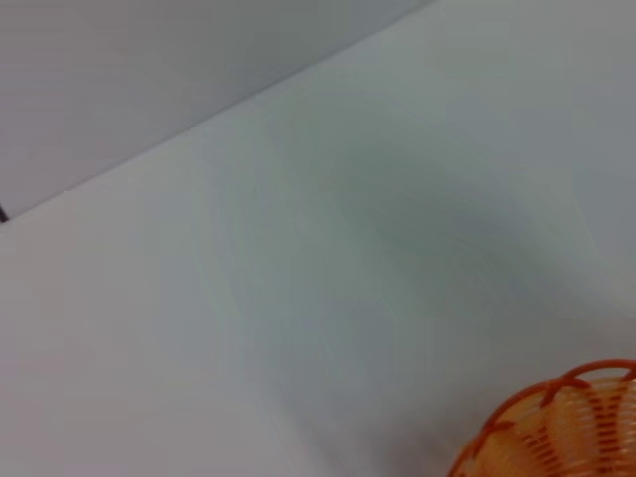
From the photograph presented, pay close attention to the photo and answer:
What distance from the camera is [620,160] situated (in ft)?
1.09

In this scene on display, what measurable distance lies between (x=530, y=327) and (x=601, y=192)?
0.09m

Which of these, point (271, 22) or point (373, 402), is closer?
point (373, 402)

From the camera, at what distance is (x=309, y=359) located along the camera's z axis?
0.27m

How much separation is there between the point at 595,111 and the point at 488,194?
0.09 meters

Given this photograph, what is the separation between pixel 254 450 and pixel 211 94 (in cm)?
18.7

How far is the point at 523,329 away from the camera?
0.912 ft

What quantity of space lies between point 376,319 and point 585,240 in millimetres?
116

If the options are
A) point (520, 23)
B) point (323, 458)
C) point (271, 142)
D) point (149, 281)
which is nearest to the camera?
point (323, 458)

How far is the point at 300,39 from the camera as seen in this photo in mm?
342

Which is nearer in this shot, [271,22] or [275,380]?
[275,380]

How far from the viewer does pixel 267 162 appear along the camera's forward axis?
1.073 ft

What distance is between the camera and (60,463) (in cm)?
24.2

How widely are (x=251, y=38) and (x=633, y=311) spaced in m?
0.23

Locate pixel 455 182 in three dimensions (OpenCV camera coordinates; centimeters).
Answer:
(7.7, -3.1, 32.3)

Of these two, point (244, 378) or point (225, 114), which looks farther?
point (225, 114)

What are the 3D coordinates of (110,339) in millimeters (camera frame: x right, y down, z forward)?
(-89, 44, 271)

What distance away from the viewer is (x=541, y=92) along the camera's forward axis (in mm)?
360

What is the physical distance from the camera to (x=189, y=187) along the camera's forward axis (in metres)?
0.32

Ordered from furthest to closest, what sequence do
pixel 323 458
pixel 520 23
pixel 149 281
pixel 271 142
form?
pixel 520 23 > pixel 271 142 > pixel 149 281 > pixel 323 458

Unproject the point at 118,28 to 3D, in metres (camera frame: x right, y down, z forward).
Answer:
(-0.084, -0.093, 0.267)

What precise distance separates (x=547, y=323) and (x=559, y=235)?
5.1 cm

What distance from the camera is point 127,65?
28.4 centimetres
